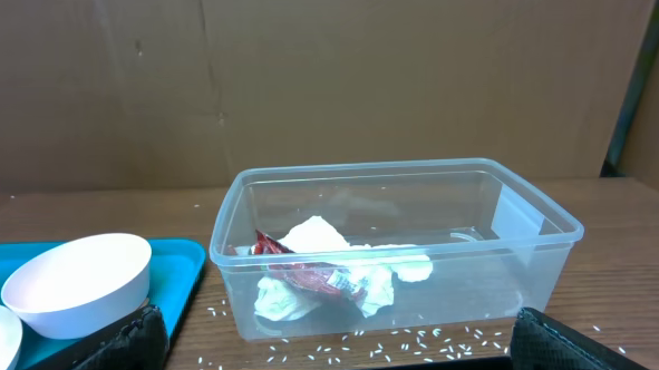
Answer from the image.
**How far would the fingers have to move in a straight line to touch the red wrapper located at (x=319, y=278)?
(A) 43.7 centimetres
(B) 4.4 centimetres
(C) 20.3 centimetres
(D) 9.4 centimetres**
(C)

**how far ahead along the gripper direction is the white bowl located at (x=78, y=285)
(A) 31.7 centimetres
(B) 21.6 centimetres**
(B)

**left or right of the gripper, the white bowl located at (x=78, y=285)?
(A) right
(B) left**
(B)

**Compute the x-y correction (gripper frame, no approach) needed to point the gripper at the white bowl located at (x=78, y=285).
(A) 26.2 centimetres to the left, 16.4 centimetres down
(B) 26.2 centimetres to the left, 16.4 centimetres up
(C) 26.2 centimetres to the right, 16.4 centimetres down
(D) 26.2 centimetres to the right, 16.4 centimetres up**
(A)

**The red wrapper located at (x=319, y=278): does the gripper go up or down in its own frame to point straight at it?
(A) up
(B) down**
(B)

